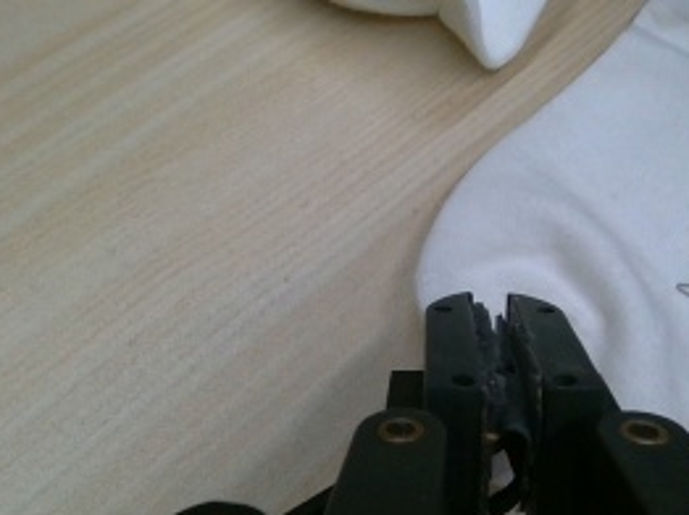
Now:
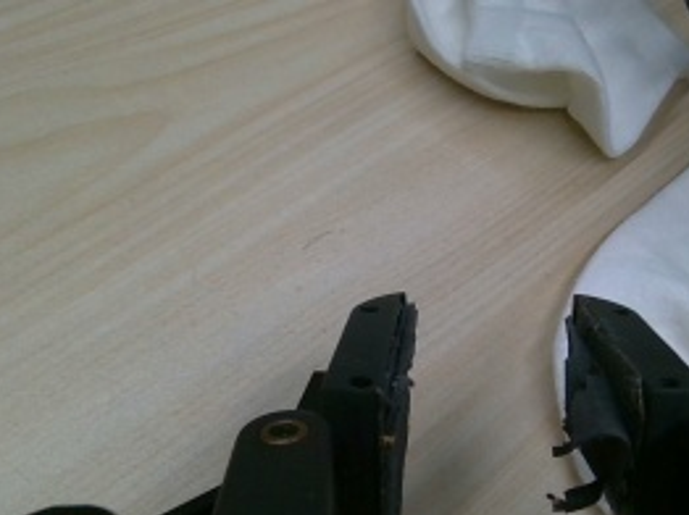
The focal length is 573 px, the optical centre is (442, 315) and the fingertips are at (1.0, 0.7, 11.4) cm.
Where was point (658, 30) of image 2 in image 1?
out of view
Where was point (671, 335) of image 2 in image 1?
[551, 262]
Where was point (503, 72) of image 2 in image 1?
out of view
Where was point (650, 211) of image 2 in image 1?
[533, 126]
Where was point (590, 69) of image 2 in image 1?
out of view
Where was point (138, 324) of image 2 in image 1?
out of view
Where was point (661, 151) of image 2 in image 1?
[554, 57]
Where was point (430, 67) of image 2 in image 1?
out of view
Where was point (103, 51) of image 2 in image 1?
out of view
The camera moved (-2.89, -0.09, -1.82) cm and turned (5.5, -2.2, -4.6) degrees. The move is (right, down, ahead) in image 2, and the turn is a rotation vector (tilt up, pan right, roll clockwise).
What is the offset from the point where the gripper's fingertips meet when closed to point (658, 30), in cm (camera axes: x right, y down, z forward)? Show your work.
In image 1: out of view, so can't triangulate
Depth ≈ 20.2 cm
Right of the camera ≈ 7.7 cm
Down from the camera ≈ -10.2 cm
From the fingertips = (right, down, depth) - fingertips = (7.7, -10.2, 20.2) - (1.0, 0.7, 11.4) = (6.7, -10.9, 8.8) cm
If I closed now, would that point be between the fingertips? no
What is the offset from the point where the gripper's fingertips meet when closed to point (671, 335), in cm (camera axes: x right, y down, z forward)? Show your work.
In image 1: (551, 262)
Lens distortion: small
Corrected for the turn = (551, 262) rotated by (-5.5, 2.2, 4.6) degrees = (575, 327)
Shift in x = 575 - 671 = -96 px
Pixels from centre = 575 - 442 = 133 px
Depth = (focal length · move right - pixels from centre · move ahead) / shift = (573 · (-2.89) - 133 · (-1.82)) / (-96) = (-1655.97 - (-242.06)) / (-96) = -1413.91 / (-96) = 14.7 cm
Right of the camera = (x - centre x) · depth / focal length = (671 - 442) · 14.7 / 573 = 5.9 cm
Down from the camera = (y - centre y) · depth / focal length = (335 - 315) · 14.7 / 573 = 0.5 cm
From the fingertips = (right, down, depth) - fingertips = (5.9, 0.5, 14.7) - (1.0, 0.7, 11.4) = (4.9, -0.2, 3.3) cm
If I closed now, would that point be between the fingertips? no
